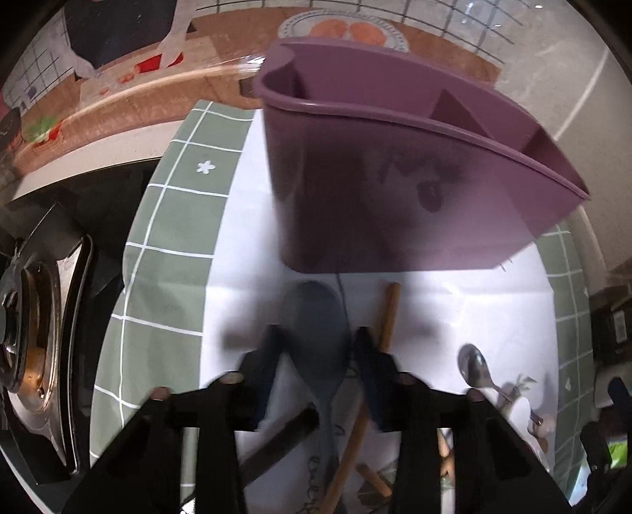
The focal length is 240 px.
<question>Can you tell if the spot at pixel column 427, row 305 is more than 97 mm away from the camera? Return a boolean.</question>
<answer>True</answer>
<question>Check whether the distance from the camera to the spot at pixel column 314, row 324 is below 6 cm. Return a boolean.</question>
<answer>False</answer>
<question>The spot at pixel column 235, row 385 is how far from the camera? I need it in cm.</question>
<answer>7.1 cm or so.</answer>
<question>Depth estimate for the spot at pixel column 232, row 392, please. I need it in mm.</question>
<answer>About 68 mm.</answer>
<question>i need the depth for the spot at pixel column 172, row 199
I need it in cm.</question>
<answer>14.3 cm, roughly.</answer>
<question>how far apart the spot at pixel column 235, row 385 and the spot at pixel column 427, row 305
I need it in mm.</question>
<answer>Somewhere around 122 mm.</answer>
